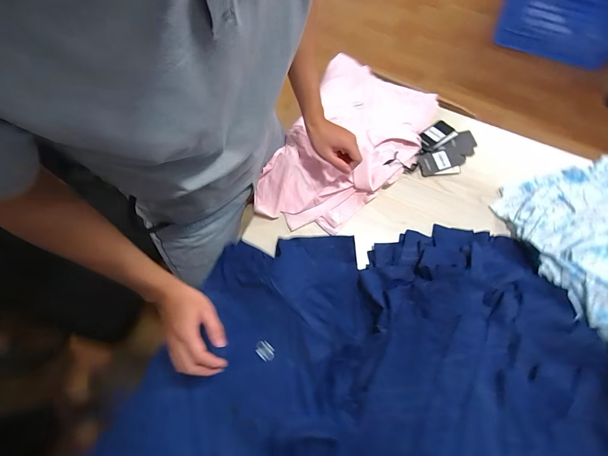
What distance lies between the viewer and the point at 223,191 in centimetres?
56.4

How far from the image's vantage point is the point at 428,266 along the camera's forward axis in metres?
0.590

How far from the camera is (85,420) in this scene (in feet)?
3.858

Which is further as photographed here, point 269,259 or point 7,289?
point 7,289

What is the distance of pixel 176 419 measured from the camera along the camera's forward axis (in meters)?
0.550

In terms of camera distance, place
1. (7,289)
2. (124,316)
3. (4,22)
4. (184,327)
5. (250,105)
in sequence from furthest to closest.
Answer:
(124,316), (7,289), (184,327), (250,105), (4,22)

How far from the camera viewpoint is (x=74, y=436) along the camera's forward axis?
3.718ft

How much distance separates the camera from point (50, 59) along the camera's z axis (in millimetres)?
190

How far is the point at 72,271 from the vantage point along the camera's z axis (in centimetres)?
89.4

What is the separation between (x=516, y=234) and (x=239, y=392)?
0.628 m

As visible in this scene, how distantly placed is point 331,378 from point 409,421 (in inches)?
5.34

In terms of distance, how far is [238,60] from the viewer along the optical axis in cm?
32.1

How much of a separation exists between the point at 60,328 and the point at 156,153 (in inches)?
30.71

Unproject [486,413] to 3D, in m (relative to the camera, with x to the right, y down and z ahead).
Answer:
(0.271, 0.277, 0.462)

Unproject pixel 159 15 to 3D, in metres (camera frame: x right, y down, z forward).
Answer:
(-0.103, -0.151, 0.221)

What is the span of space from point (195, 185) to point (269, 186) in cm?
25.9

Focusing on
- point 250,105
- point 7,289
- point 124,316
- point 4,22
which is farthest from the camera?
point 124,316

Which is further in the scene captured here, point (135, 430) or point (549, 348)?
point (135, 430)

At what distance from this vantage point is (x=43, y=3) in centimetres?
17.2

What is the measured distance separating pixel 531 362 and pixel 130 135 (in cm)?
64.3

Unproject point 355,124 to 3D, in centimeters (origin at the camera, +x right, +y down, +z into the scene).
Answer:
(12.5, -25.0, 74.3)

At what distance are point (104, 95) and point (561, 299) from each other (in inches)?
29.46

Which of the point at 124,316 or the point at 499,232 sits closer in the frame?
the point at 499,232
